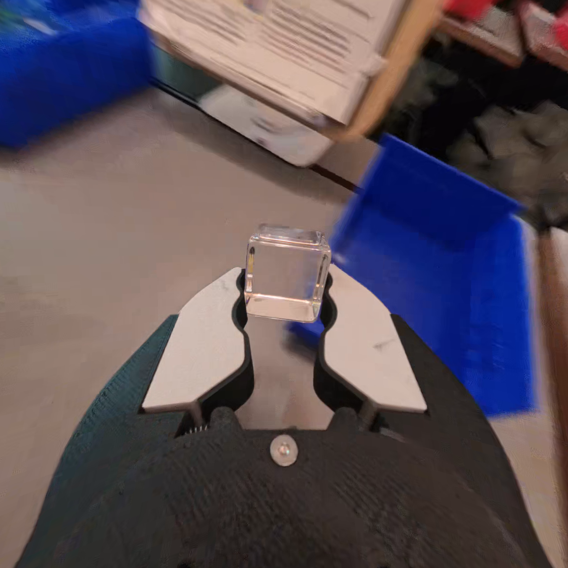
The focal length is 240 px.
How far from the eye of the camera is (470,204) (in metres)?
0.347

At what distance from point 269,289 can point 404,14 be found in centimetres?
35.5

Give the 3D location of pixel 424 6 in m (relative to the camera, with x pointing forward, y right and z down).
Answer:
(0.250, 0.147, -0.292)

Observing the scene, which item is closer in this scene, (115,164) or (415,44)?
(415,44)

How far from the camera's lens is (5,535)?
6.67 inches

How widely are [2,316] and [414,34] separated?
1.679 feet

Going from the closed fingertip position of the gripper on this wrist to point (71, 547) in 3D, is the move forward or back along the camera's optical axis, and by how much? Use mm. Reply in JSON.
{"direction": "back", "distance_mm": 106}

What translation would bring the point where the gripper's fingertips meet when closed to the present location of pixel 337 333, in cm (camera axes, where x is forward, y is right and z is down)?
(-6.1, 1.9, 2.5)

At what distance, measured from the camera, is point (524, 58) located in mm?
1057

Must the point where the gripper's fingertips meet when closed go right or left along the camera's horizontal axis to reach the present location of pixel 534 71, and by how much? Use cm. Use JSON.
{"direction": "right", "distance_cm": 112.6}

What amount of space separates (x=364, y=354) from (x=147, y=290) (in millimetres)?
260

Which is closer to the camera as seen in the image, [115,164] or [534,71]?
[115,164]

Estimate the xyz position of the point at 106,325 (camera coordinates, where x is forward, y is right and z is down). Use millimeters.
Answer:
(242, -180, 42)

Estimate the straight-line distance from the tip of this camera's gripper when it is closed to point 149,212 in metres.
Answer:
0.256

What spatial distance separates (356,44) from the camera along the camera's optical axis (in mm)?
275

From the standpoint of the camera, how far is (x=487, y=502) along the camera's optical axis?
46mm

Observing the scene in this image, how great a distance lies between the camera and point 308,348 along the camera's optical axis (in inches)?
10.95

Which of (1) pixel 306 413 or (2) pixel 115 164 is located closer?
(1) pixel 306 413

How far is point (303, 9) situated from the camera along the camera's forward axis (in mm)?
271

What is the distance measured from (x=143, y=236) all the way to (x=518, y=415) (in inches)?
20.52

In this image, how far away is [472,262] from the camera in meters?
0.341

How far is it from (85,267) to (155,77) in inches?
15.17

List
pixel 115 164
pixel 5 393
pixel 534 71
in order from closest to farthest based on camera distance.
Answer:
pixel 5 393
pixel 115 164
pixel 534 71

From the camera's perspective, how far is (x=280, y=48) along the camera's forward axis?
0.950 ft

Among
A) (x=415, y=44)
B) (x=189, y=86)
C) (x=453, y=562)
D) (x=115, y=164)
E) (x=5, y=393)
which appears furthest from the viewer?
(x=189, y=86)

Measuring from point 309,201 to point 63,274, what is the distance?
0.329m

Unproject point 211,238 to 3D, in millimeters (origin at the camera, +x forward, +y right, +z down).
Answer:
(314, -96, -59)
